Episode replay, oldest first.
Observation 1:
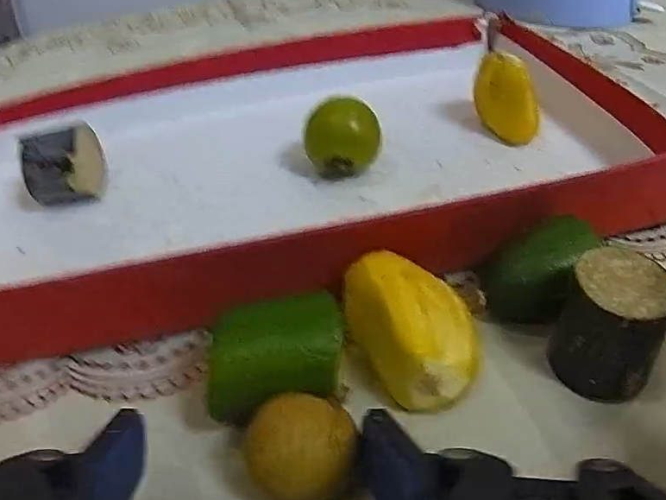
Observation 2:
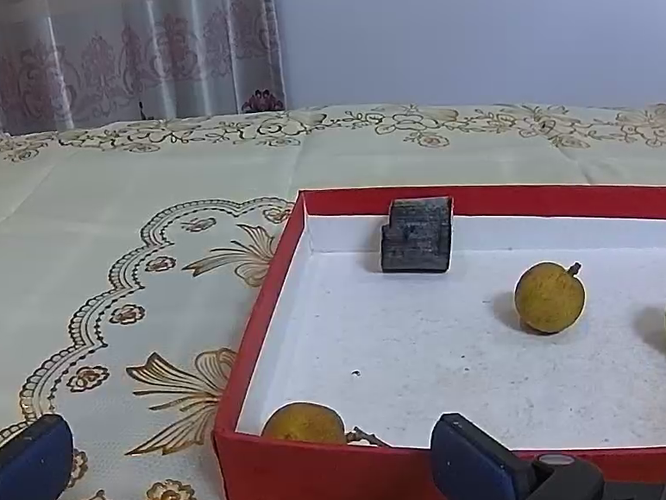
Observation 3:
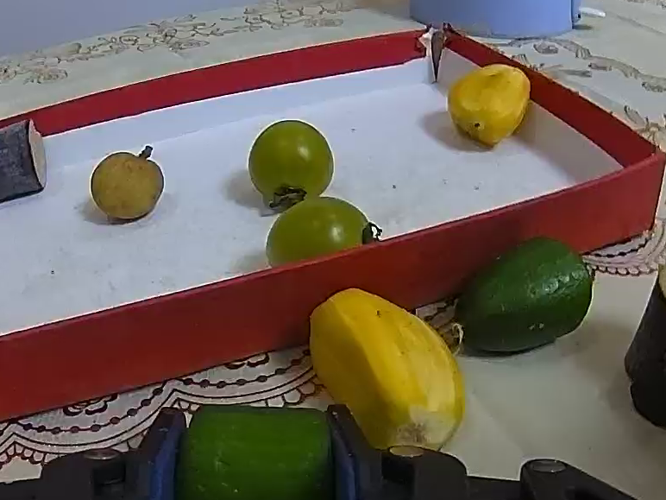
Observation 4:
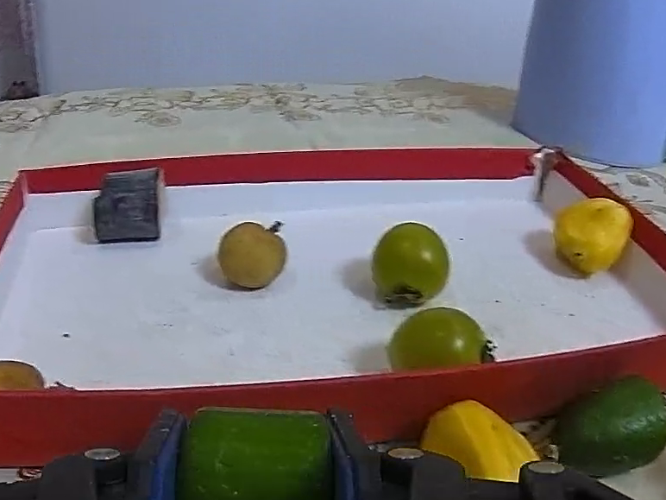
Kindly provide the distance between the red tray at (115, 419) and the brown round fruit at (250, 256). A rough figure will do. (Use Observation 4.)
The red tray at (115, 419) and the brown round fruit at (250, 256) sit about 4 inches from each other.
